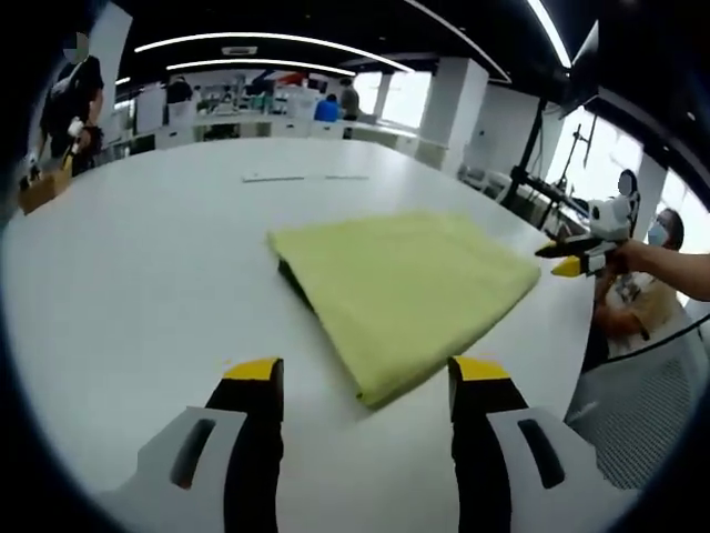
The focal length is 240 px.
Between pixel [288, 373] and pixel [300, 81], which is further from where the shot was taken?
pixel [300, 81]

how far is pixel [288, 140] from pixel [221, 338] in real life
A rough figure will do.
90 cm

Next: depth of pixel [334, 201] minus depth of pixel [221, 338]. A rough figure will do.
24 cm

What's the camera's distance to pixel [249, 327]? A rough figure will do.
17 cm

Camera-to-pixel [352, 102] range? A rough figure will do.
342 cm

